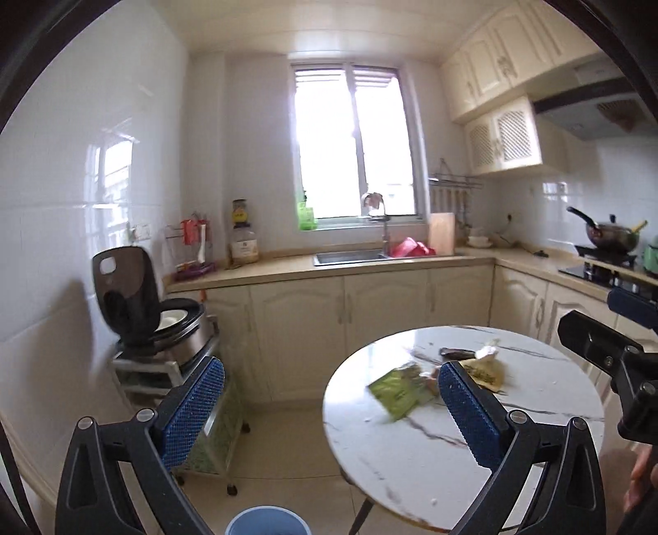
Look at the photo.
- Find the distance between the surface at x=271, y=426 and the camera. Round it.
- 1.2 metres
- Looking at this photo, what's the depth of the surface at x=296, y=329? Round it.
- 1.4 metres
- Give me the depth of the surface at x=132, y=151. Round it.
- 0.8 metres
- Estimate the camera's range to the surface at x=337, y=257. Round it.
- 1.6 metres
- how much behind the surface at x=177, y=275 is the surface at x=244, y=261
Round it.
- 0.4 metres
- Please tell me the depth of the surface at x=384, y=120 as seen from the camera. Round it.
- 1.8 metres
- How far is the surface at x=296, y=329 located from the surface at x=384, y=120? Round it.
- 1.8 metres
